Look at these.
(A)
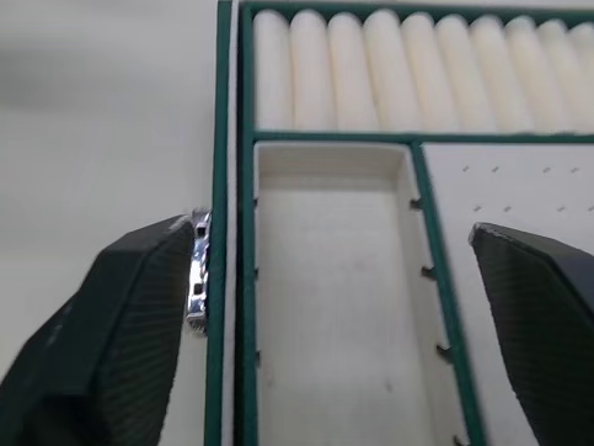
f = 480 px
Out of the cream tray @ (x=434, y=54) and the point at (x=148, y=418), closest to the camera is the point at (x=148, y=418).
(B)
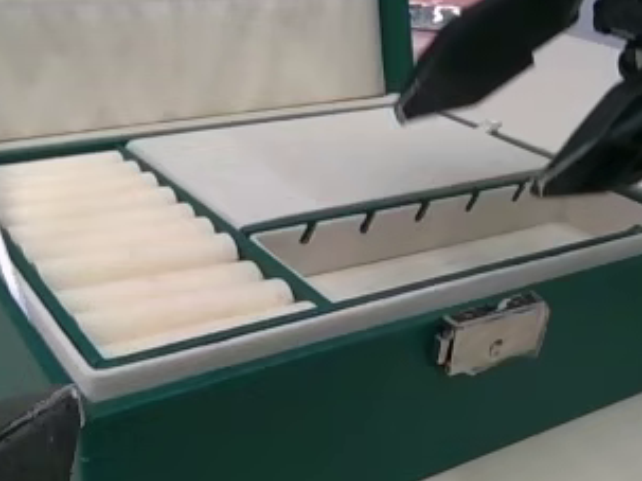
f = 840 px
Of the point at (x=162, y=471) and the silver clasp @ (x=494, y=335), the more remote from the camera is the silver clasp @ (x=494, y=335).
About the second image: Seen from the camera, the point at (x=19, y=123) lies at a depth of 337 millimetres.
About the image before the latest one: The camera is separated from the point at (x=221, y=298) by 129 millimetres.
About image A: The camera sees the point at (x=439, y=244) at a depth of 142 millimetres.
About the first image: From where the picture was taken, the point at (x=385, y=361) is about 139 millimetres away.
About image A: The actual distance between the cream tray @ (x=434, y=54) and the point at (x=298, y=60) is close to 53 millimetres.
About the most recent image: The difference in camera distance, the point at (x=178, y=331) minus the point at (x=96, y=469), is 28 millimetres.
